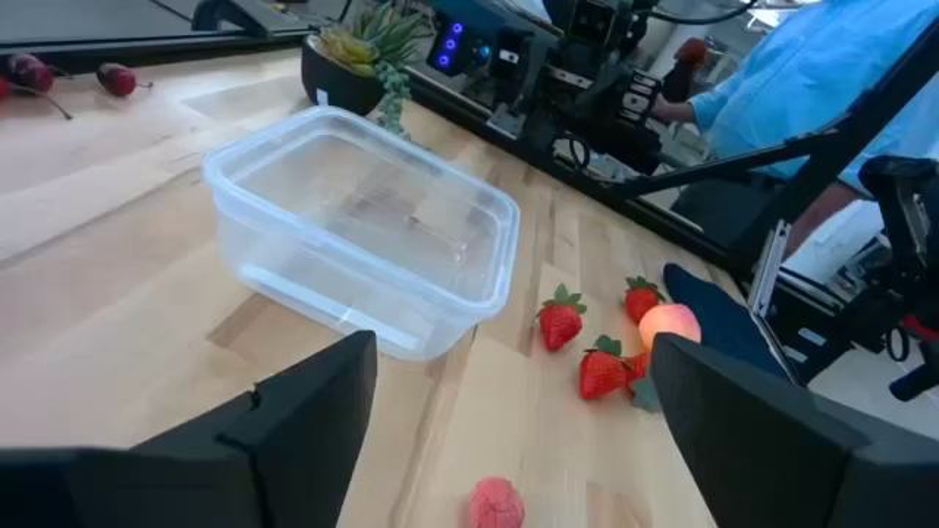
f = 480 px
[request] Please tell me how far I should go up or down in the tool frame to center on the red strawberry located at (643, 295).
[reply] down: 5.2 in
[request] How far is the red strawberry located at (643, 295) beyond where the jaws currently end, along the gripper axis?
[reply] about 13.4 in
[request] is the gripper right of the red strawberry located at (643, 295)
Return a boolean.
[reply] false
